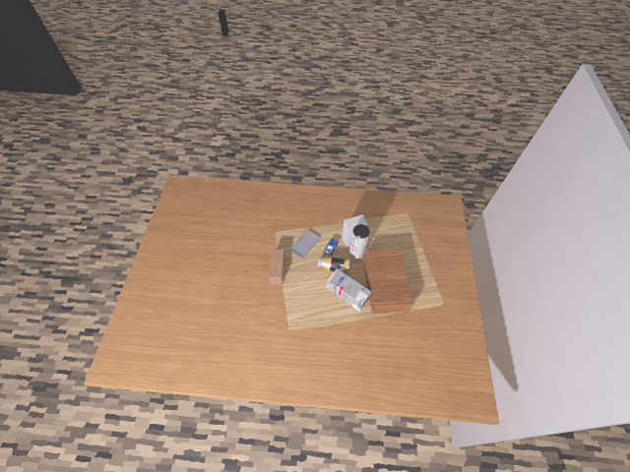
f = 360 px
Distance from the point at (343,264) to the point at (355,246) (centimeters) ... 7.0
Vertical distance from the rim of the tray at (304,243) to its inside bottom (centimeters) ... 0.8
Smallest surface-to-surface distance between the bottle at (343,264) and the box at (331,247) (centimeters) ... 2.1
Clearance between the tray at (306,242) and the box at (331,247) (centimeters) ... 3.6
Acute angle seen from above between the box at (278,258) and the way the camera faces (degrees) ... 1
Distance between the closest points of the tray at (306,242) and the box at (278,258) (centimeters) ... 2.4
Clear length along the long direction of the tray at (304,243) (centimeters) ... 9.7
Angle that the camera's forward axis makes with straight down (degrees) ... 33
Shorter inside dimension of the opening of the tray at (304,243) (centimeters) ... 4.9
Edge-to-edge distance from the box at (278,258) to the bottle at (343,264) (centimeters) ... 11.1
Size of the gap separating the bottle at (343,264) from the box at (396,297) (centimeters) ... 4.8
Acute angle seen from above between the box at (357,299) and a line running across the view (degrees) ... 38
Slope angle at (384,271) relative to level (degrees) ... 0
